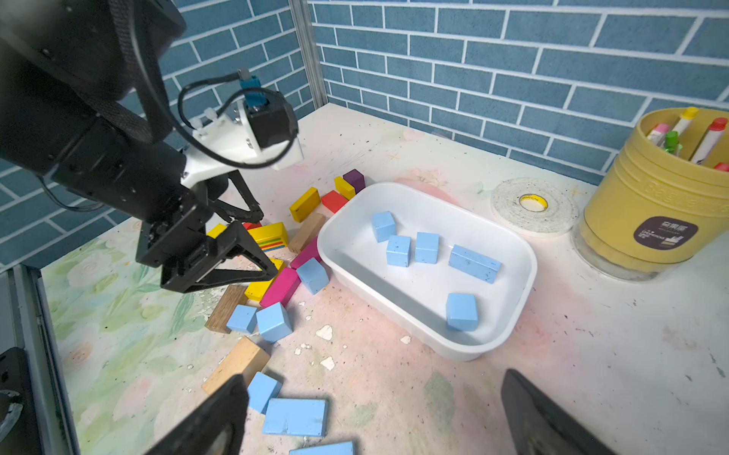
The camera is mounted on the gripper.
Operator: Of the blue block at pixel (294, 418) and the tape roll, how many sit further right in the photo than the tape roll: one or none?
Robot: None
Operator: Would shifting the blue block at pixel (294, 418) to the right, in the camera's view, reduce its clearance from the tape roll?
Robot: Yes
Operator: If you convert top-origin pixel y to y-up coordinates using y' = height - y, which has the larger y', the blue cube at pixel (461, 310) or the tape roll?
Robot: The tape roll
